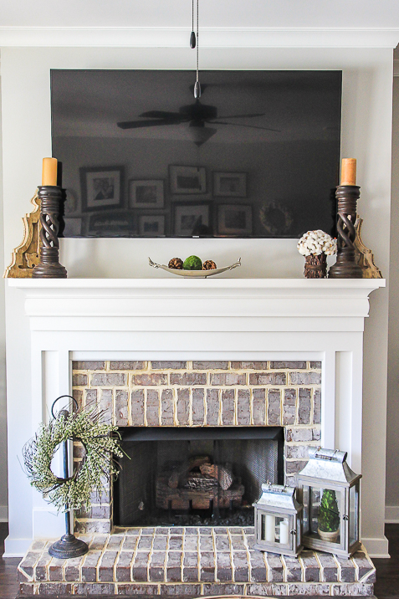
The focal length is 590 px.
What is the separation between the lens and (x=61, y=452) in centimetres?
301

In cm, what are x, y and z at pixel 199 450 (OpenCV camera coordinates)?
(0, 81, 316)

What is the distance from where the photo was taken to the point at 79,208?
304 centimetres

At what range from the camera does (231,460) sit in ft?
10.3

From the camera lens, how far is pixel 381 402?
311 centimetres

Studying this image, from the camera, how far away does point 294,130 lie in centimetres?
301

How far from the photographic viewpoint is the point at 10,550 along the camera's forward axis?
3.11m

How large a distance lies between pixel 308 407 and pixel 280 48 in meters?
1.84

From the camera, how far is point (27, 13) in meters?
2.88

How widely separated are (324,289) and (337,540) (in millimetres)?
1216

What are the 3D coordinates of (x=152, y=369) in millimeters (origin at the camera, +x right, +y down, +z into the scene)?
(-238, 356, 3008)

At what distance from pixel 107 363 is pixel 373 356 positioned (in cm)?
138

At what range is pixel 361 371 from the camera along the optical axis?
298 cm

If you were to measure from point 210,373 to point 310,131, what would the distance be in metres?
1.32

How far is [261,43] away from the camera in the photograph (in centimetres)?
309

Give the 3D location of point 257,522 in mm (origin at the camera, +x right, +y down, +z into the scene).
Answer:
(278, 1076, 2818)

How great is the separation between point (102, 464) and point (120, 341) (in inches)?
23.8

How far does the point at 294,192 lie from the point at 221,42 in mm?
854
